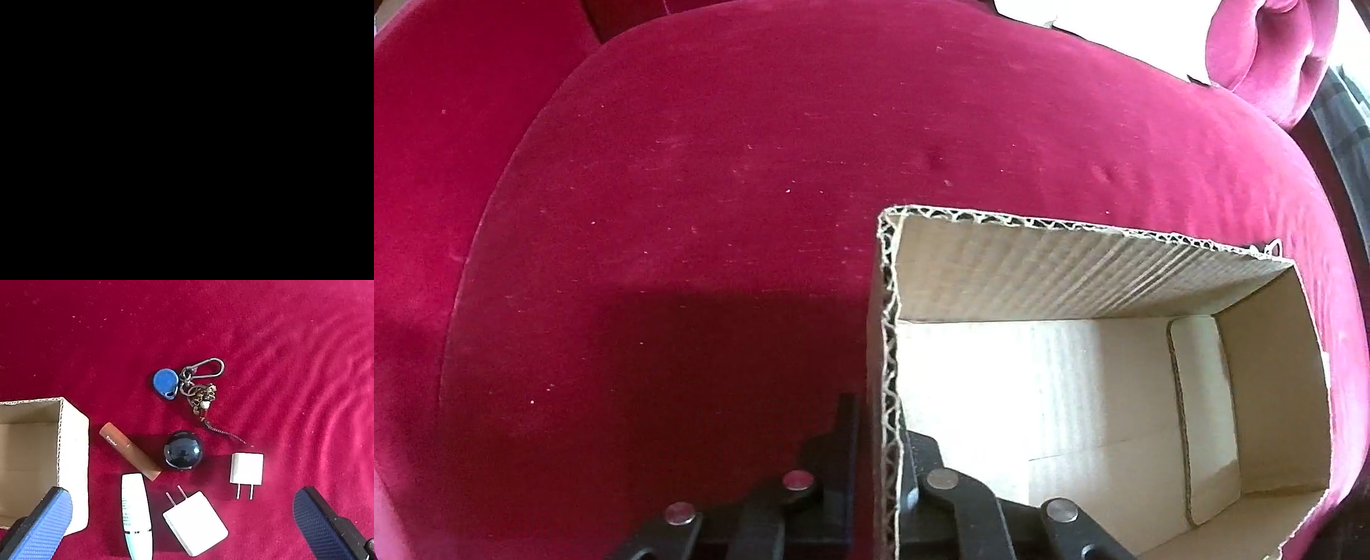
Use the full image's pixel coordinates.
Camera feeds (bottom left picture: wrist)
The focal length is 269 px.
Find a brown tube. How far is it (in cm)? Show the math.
Location: (128, 451)
Edges: (103, 427), (157, 476)
Size in the image = sqrt((157 - 103)**2 + (476 - 427)**2) = 73 px
True size ~ 7.6 cm
Depth = focal length * true size / size in the image = 269 * 7.6 / 73 = 28.0 cm
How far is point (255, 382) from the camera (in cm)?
29.8
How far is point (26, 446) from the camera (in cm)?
27.4
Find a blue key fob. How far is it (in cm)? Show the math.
Location: (166, 384)
Edges: (165, 369), (165, 399)
Size in the image = 399 - 369 = 30 px
True size ~ 3.4 cm
Depth = focal length * true size / size in the image = 269 * 3.4 / 30 = 30.5 cm
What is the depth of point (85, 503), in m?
0.251
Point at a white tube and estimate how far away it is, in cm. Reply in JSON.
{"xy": [136, 516], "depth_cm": 23.5}
